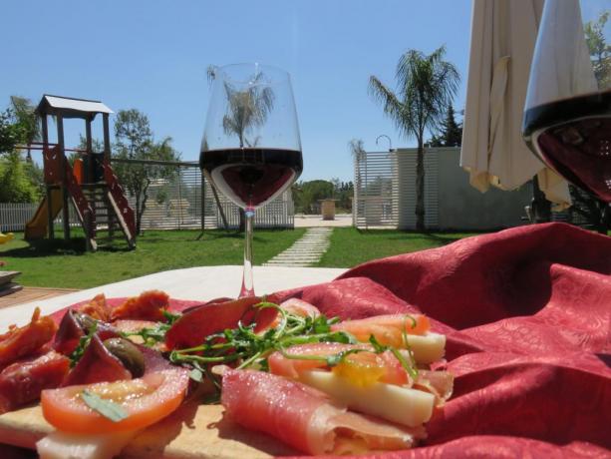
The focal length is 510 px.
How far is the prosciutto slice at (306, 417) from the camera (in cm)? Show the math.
Edges: (227, 370), (407, 448)
True span ≈ 8.5 cm
Apparent span = √((407 - 227)² + (448 - 370)²) = 196 px
Depth = focal length · true span / apparent span = 510 · 8.5 / 196 = 22.1 cm
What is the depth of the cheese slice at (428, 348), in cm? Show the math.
Edges: (406, 340), (446, 340)
True span ≈ 2.3 cm
Apparent span = 446 - 406 = 40 px
Depth = focal length · true span / apparent span = 510 · 2.3 / 40 = 29.3 cm
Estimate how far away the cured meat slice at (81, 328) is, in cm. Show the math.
Edges: (65, 312), (114, 332)
True span ≈ 3.4 cm
Apparent span = √((114 - 65)² + (332 - 312)²) = 53 px
Depth = focal length · true span / apparent span = 510 · 3.4 / 53 = 32.7 cm
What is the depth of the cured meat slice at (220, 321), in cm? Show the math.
Edges: (165, 335), (276, 309)
True span ≈ 7.1 cm
Apparent span = √((276 - 165)² + (335 - 309)²) = 114 px
Depth = focal length · true span / apparent span = 510 · 7.1 / 114 = 31.8 cm
